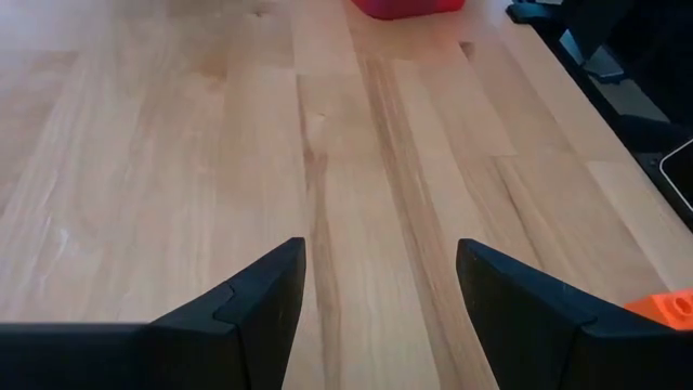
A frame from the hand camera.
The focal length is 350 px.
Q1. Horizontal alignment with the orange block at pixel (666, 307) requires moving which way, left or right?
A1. right

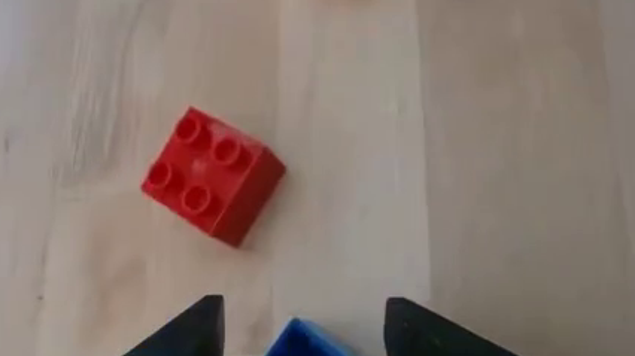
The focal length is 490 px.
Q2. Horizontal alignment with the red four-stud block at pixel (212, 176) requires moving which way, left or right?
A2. left

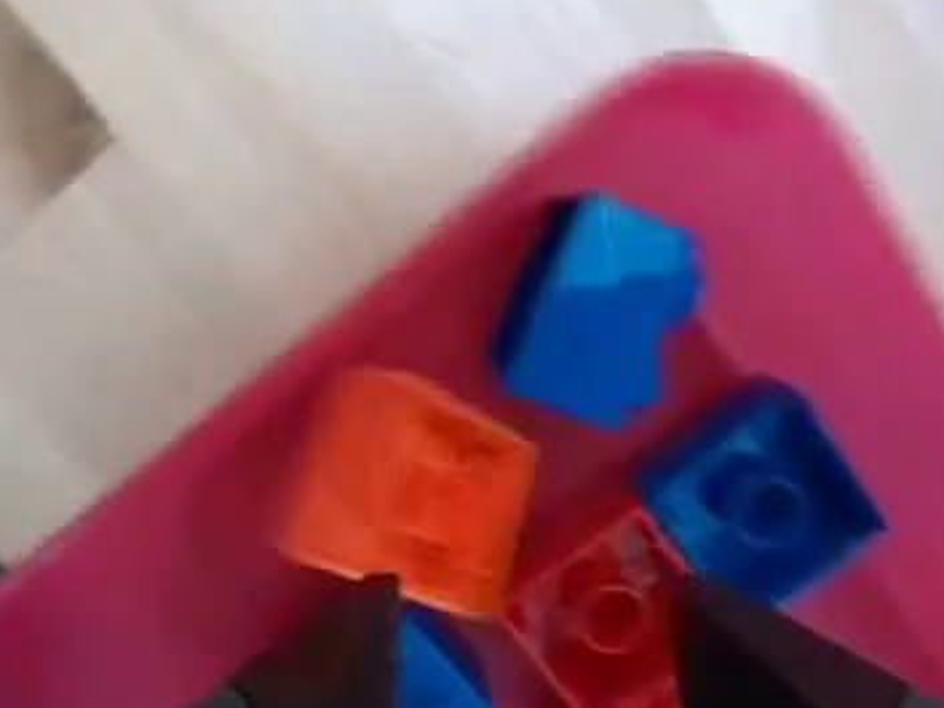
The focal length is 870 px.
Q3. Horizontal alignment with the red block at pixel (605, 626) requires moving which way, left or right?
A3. right

